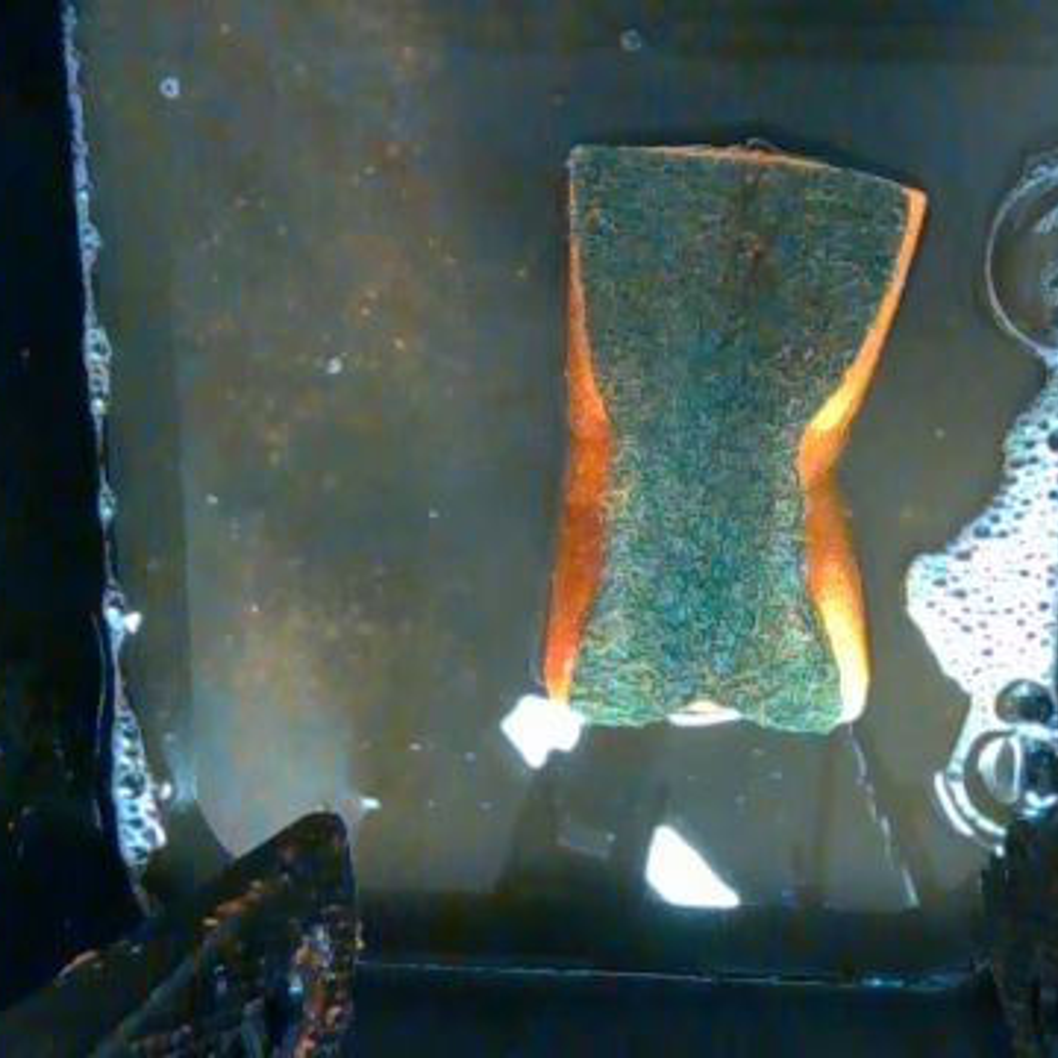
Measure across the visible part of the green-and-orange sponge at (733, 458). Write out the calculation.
Physical span ~ 8.4 cm
Opposite edges: (721, 710), (748, 152)
Span in the image = sqrt((748 - 721)**2 + (710 - 152)**2) = 559 px
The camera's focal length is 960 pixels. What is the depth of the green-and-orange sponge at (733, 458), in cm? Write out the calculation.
Distance from the camera = focal length * physical span / span in the image = 960 * 8.4 / 559 = 14.4 cm
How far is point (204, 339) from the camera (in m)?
0.168
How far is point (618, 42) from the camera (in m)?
0.158
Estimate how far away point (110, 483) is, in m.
0.173
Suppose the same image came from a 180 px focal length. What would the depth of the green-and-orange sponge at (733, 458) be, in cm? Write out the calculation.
Distance from the camera = focal length * physical span / span in the image = 180 * 8.4 / 559 = 2.7 cm
